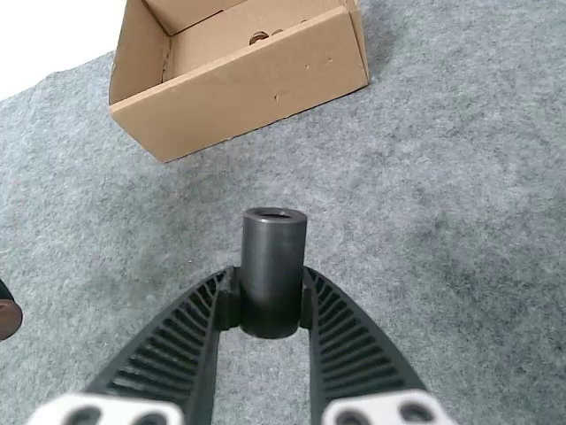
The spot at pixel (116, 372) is 15.3cm above the table.
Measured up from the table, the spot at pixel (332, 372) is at 13.2cm.
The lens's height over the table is 22.4cm.
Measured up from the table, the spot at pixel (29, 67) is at 2.0cm.
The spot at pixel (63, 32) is 3.9cm above the table.
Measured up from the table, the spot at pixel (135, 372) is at 15.1cm.
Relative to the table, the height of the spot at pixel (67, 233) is 0.0cm.
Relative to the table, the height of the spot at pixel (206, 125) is 2.3cm.
